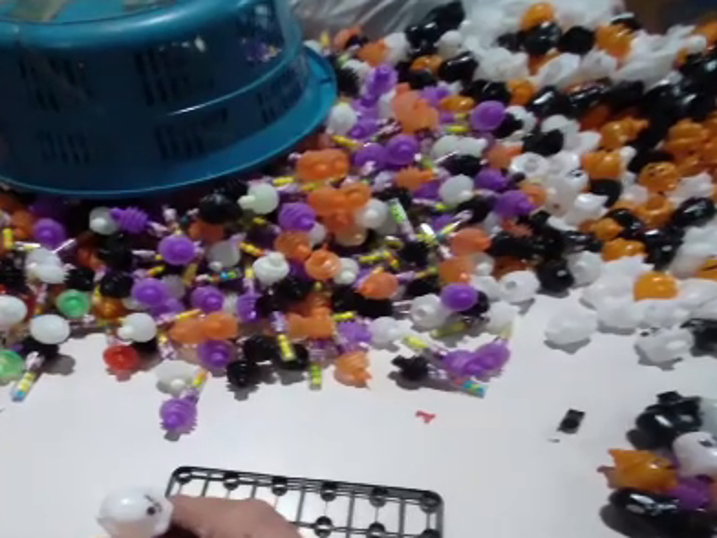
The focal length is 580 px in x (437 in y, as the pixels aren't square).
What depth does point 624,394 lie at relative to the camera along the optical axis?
20.79 inches

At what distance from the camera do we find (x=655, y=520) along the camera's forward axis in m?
0.391

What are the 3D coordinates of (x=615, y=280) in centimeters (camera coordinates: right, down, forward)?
(24.5, 2.6, 65.1)

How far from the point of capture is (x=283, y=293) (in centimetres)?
52.8

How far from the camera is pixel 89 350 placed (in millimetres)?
504

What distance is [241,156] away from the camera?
586 millimetres

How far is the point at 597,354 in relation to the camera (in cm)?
58.1

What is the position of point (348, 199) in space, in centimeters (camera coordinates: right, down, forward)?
(-1.5, -7.4, 57.9)

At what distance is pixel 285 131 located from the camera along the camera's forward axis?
61.7 centimetres

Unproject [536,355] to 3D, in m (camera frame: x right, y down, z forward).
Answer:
(0.161, 0.109, 0.567)

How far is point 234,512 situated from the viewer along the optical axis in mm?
284

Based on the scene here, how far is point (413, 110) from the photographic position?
66.6 cm

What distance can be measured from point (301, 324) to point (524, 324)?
0.751 ft
